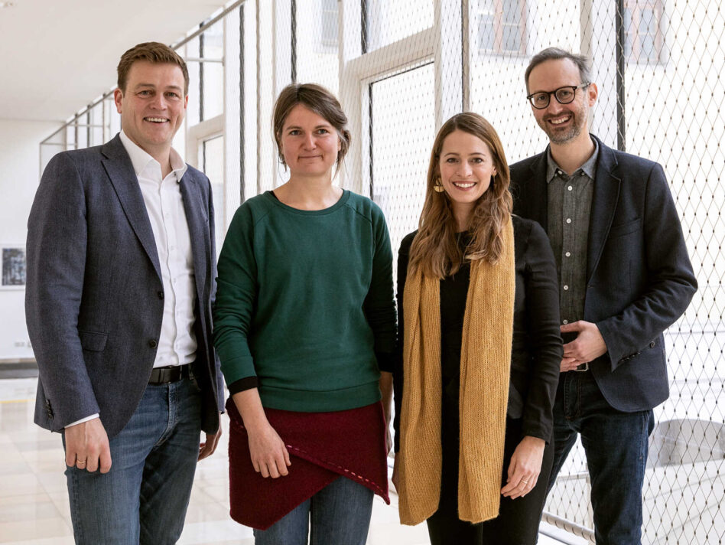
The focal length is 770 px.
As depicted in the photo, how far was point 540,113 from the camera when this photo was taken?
219 centimetres

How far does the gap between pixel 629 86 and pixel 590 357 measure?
161cm

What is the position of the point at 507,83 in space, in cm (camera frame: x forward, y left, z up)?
(373, -70, 92)

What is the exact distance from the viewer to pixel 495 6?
378 centimetres

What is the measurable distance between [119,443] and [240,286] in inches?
18.1

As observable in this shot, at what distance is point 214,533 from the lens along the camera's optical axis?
12.0ft

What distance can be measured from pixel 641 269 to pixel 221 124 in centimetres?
574

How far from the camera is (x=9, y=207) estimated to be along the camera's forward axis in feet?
38.0

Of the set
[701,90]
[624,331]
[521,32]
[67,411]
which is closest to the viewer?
[67,411]

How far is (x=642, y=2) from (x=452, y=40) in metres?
1.08

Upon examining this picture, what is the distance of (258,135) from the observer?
632 cm

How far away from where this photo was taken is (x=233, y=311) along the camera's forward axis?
1.76 meters

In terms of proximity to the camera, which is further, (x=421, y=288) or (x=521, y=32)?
(x=521, y=32)

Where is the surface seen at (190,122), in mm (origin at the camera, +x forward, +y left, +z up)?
(8172, 1821, 1594)

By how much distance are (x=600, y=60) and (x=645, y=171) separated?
1.26 meters

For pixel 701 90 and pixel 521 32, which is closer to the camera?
pixel 701 90

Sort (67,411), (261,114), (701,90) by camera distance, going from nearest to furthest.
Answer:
(67,411), (701,90), (261,114)

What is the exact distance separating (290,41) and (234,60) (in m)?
1.18

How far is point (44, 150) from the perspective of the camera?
11883 millimetres

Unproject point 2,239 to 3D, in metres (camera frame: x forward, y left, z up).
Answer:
(11.52, 5.38, 0.49)

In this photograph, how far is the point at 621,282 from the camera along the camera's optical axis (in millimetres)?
2074

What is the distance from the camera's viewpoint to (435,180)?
197 cm

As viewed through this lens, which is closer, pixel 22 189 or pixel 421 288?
pixel 421 288
